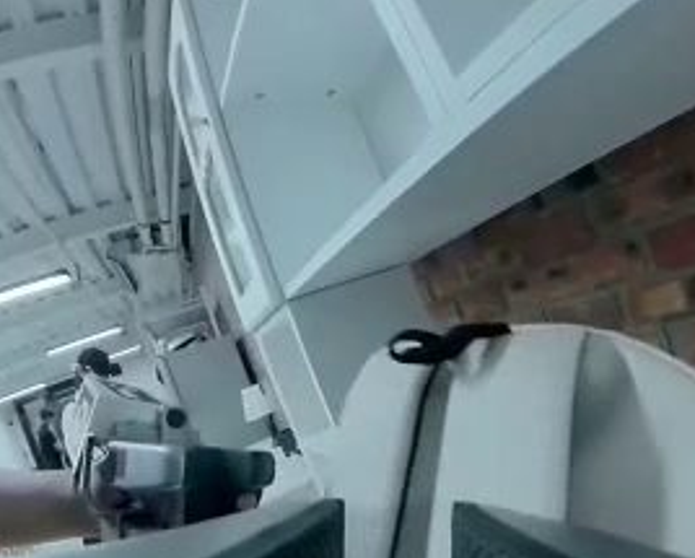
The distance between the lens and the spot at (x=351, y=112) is 2.3 feet.
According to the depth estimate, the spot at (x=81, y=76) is 6.1 feet from the camera.
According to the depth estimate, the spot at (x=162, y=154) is 7.3 feet from the camera.
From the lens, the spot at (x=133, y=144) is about 6.5 feet away.
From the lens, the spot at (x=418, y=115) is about 1.8 feet away.
